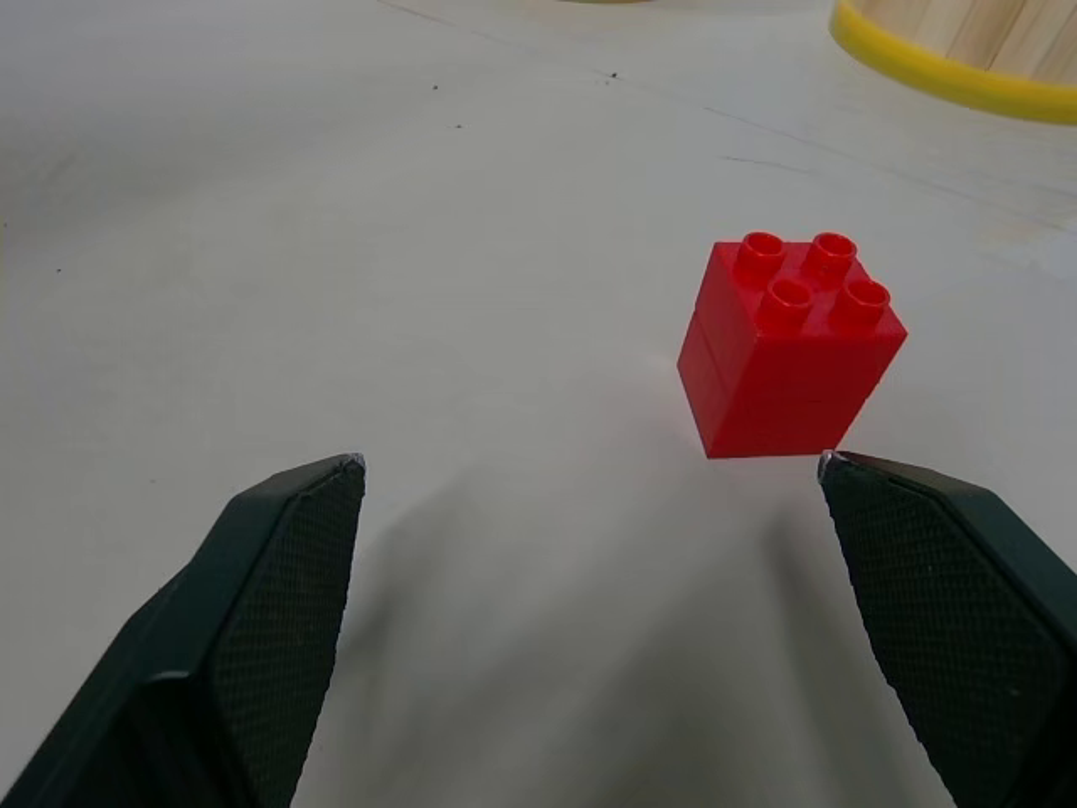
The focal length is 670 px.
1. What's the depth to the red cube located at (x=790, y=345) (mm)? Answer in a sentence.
The distance between the lens and the red cube located at (x=790, y=345) is 113 mm.
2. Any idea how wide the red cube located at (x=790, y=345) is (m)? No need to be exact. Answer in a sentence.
The breadth of the red cube located at (x=790, y=345) is about 0.04 m.
